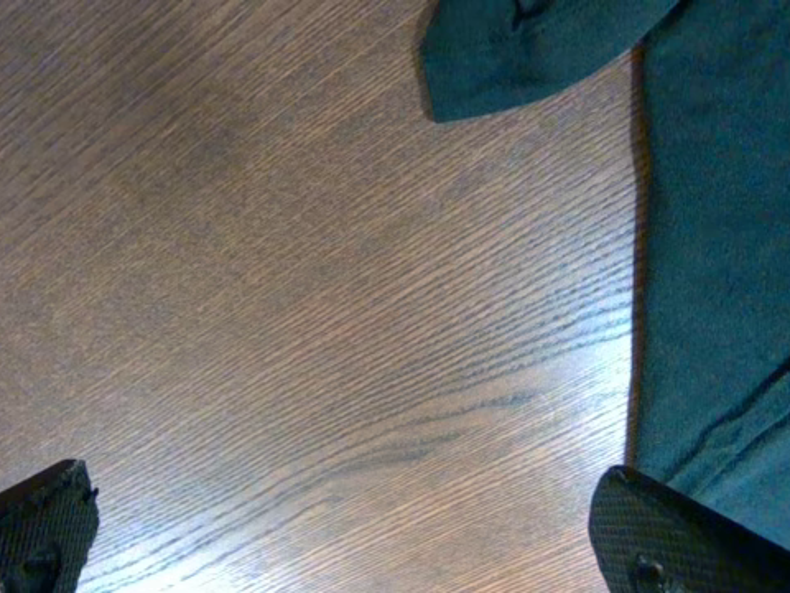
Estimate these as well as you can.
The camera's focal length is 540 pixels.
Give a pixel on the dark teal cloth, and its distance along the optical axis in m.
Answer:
[759, 297], 0.200 meters
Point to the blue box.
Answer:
I can't find the blue box in this picture.
